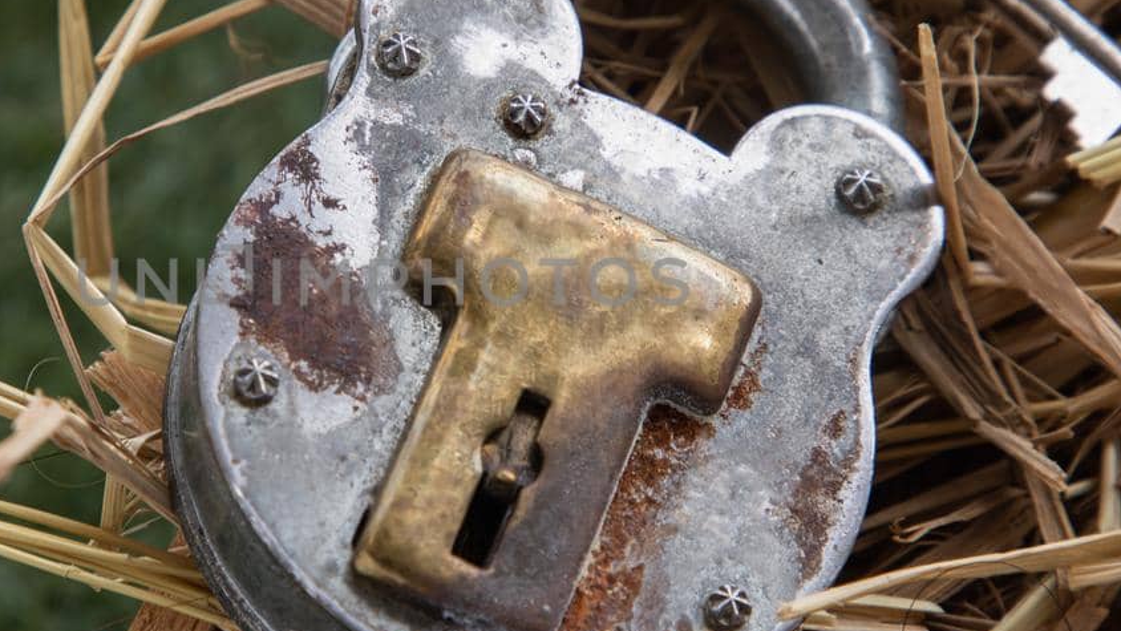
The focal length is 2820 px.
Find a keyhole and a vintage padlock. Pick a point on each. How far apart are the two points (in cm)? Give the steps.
Keyhole: at (502, 480), depth ≈ 23.6 cm
Vintage padlock: at (549, 343), depth ≈ 23.9 cm
Gap across the image ≈ 1.2 cm
Depth gap = 23.9 - 23.6 = 0.3 cm
Total distance = sqrt(gap across the image^2 + depth gap^2) = sqrt(1.2^2 + 0.3^2) = 1.2 cm
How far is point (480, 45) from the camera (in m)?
0.25
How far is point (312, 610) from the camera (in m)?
0.23
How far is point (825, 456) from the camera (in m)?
0.24
